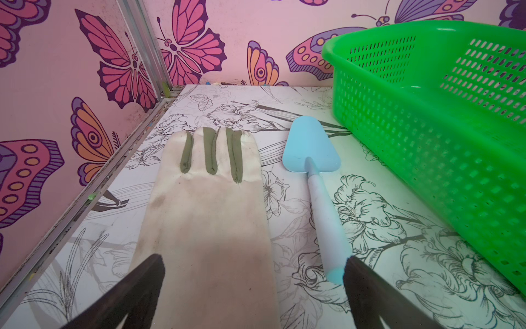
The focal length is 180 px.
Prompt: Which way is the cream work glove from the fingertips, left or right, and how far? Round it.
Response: Looks like 5 centimetres to the left.

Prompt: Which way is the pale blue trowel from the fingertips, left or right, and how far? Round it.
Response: Looks like 8 centimetres to the right.

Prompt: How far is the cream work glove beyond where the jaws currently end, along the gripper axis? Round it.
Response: Something like 9 centimetres.

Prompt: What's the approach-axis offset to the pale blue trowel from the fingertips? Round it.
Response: Roughly 17 centimetres.

